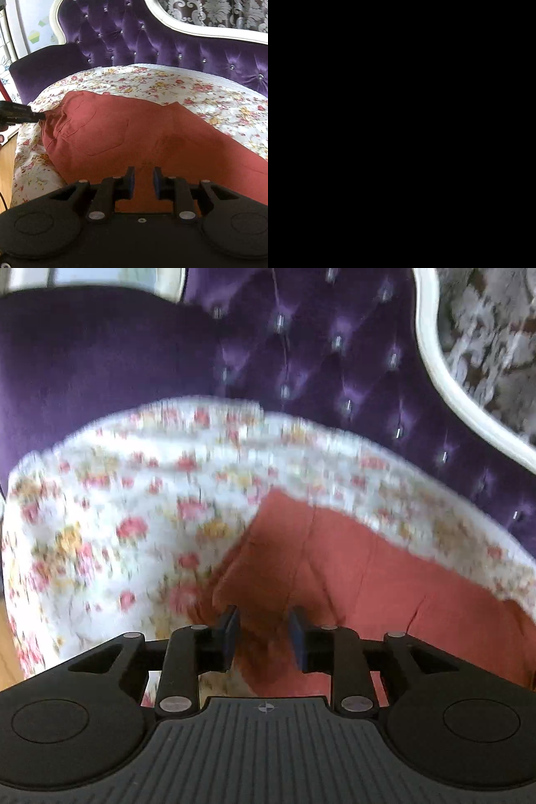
Out of the floral bedspread at (234, 107) and the surface at (100, 60), closest to the camera is the floral bedspread at (234, 107).
Of the pair the purple tufted headboard at (182, 47) and the surface at (193, 150), the one farther out is the purple tufted headboard at (182, 47).
The photo places the surface at (79, 43) at a depth of 58 centimeters.
